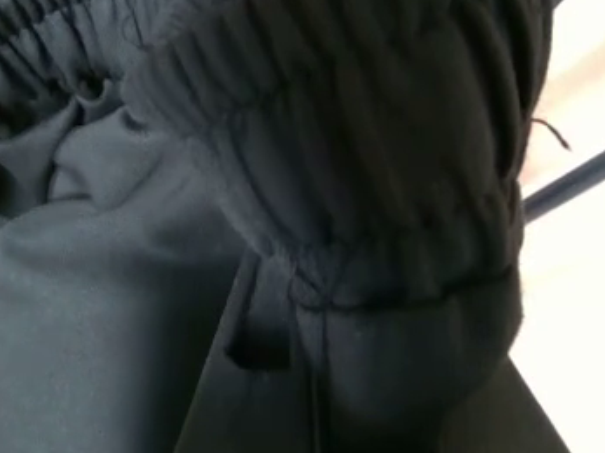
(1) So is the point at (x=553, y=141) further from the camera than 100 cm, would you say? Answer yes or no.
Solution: No
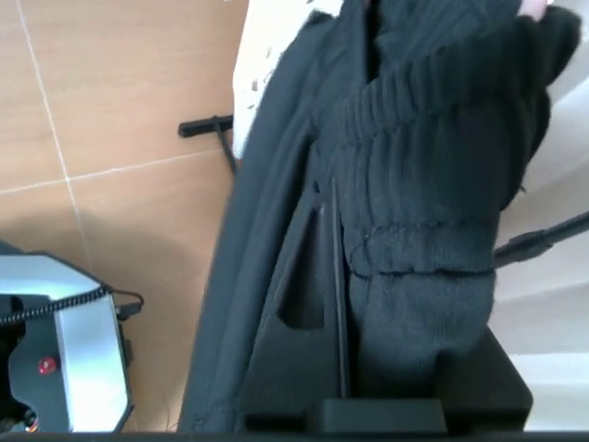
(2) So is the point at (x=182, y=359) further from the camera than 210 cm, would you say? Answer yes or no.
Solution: No
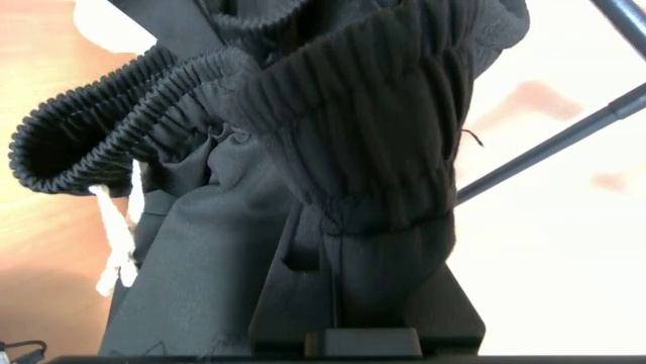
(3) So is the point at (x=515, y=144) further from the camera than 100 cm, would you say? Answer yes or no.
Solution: No
